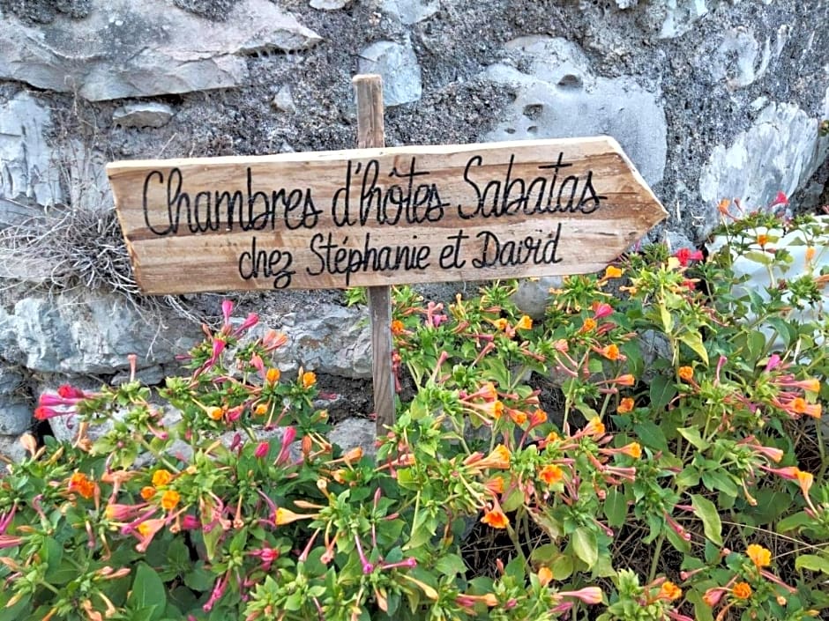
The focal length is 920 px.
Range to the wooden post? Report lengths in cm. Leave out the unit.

87.4

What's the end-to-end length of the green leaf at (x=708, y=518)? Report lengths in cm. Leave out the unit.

5.5

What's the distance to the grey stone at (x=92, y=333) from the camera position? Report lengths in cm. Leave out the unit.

100.6

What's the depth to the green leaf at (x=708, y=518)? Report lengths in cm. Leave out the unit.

90.2

